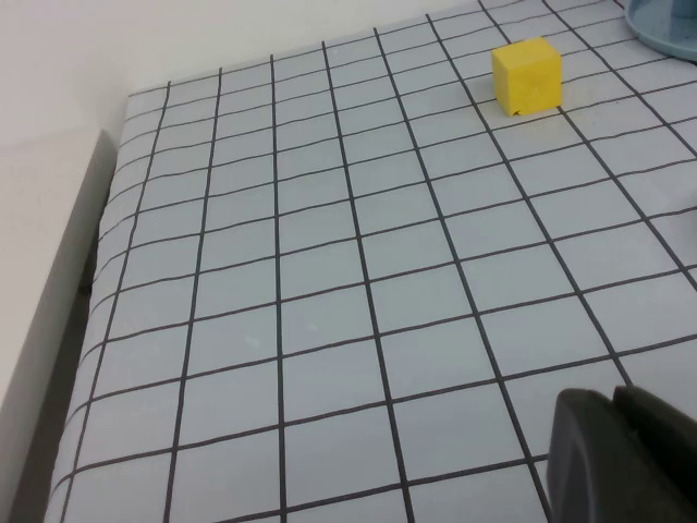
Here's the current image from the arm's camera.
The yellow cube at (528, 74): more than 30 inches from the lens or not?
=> No
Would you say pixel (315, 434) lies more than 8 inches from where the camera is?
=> Yes
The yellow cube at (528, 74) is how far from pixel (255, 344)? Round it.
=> Around 10 inches
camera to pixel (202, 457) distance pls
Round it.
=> Around 12 inches
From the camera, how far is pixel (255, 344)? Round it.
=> Around 14 inches
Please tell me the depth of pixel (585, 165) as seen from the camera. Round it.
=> Around 16 inches
